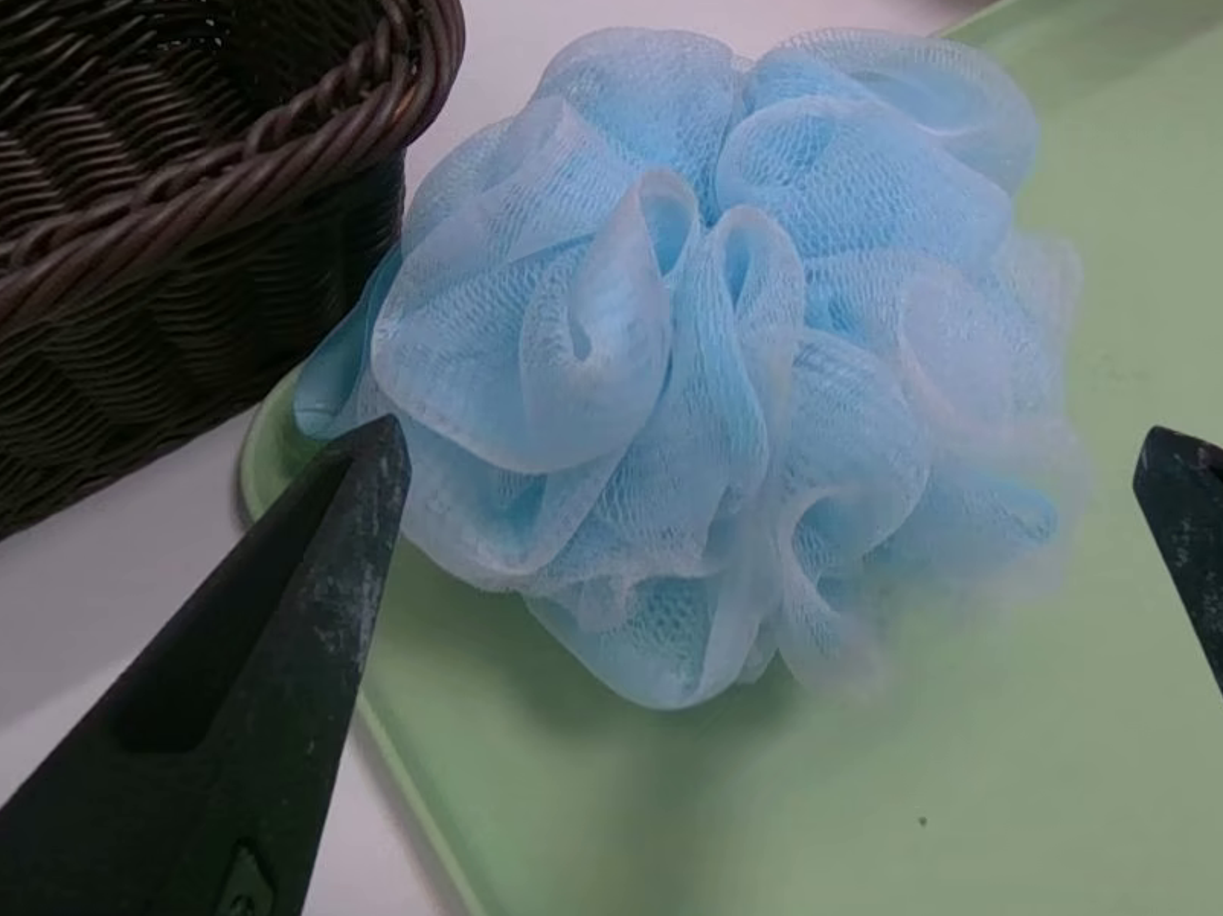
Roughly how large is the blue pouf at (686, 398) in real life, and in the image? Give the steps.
Physical size: about 12.0 cm
Endpoints: (686, 32), (686, 707)
Size in the image = 707 - 32 = 675 px
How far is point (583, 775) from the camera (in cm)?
21.7
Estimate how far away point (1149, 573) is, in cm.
23.7
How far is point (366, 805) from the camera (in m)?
0.217
